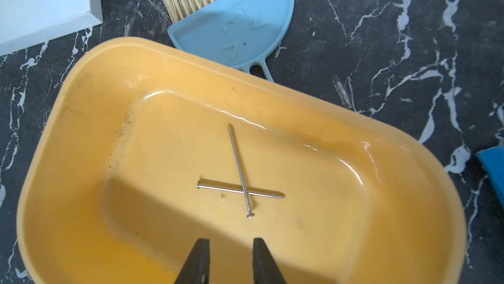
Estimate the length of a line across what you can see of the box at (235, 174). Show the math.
Real size ≈ 24.6 cm
Opposite edges: (27, 174), (447, 174)
Size in the image = 447 − 27 = 420 px
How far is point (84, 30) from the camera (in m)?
0.228
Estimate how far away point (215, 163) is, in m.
0.184
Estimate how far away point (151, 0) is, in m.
0.215
